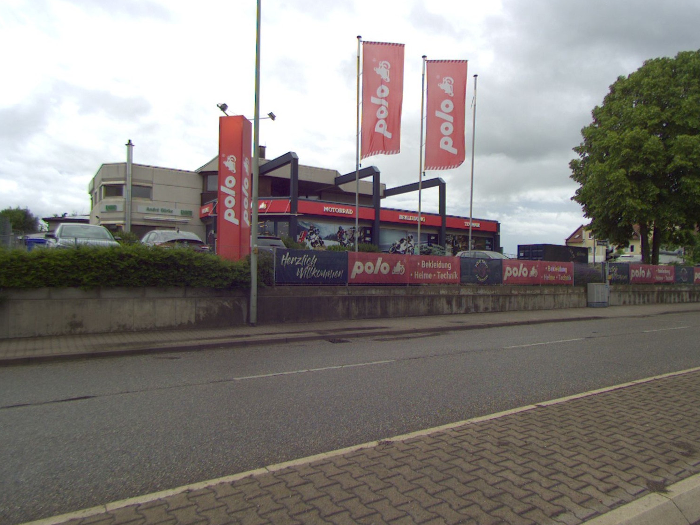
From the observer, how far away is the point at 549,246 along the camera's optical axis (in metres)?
38.3

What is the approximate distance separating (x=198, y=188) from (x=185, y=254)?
25.9 m

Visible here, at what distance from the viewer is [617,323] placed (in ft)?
47.0

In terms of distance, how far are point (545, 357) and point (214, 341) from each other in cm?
645

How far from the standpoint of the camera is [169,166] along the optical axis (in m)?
34.2

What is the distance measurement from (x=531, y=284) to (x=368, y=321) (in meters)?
9.77

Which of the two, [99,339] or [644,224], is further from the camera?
[644,224]

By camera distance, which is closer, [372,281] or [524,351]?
[524,351]

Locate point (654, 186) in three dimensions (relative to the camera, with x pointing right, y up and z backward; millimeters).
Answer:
(21781, 5249, -34452)

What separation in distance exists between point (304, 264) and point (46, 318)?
22.0 feet

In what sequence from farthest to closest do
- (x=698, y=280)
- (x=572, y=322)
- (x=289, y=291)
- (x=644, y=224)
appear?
1. (x=644, y=224)
2. (x=698, y=280)
3. (x=572, y=322)
4. (x=289, y=291)

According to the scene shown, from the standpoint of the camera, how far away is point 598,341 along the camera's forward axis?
33.6 feet

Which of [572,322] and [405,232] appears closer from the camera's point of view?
[572,322]

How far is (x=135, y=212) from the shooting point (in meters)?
32.8

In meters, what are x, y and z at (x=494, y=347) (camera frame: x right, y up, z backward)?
(2.87, -1.62, -9.37)

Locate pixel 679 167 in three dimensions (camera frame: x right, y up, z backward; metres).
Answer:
(23.52, 6.51, -34.53)

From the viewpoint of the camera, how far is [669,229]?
4063 cm

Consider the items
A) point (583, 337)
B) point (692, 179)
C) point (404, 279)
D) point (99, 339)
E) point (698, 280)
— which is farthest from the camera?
point (692, 179)

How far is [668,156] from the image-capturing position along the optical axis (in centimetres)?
3355

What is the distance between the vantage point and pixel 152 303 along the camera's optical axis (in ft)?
35.9

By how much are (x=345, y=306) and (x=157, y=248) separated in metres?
5.80

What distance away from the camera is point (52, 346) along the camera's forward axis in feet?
27.4

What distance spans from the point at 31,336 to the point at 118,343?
1.77 metres
